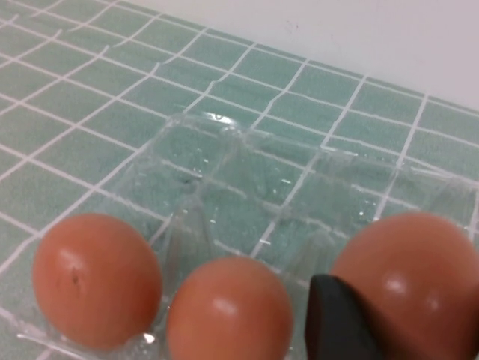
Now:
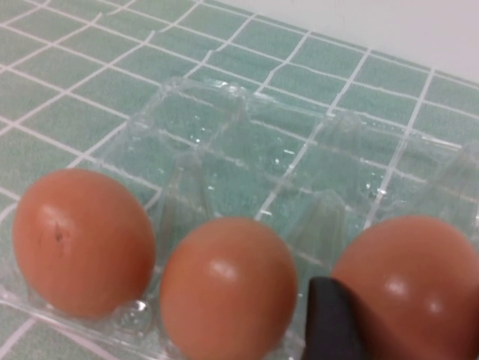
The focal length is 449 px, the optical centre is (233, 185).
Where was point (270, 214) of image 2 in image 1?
[270, 243]
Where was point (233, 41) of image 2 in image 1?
[234, 71]
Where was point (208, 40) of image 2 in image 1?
[210, 71]
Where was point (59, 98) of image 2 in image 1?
[70, 132]
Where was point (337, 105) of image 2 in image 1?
[334, 133]
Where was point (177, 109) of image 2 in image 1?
[181, 141]
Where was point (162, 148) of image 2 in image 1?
[167, 180]
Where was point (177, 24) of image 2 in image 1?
[180, 55]
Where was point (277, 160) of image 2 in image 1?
[275, 191]
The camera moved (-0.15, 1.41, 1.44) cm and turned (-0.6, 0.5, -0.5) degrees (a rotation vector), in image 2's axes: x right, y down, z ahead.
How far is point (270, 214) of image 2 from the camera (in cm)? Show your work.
Same point in image 1: (270, 243)
Lens distortion: small
Corrected for the turn = (270, 243) rotated by (0.6, -0.5, 0.5) degrees = (266, 238)
Disparity in y = 238 − 214 = 24 px
Pixels from centre = 238 − 185 = 53 px
Depth = (focal length × move down − pixels from centre × move ahead) / disparity = (449 × 1.41 − 53 × 1.44) / 24 = (633.09 − 76.32) / 24 = 556.77 / 24 = 23.2 cm
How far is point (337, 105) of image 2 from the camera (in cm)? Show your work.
Same point in image 1: (334, 133)
Lens distortion: small
Corrected for the turn = (334, 133) rotated by (0.6, -0.5, 0.5) degrees = (330, 129)
Disparity in y = 129 − 105 = 24 px
Pixels from centre = 129 − 185 = -56 px
Depth = (focal length × move down − pixels from centre × move ahead) / disparity = (449 × 1.41 − (-56) × 1.44) / 24 = (633.09 − (-80.64)) / 24 = 713.73 / 24 = 29.7 cm
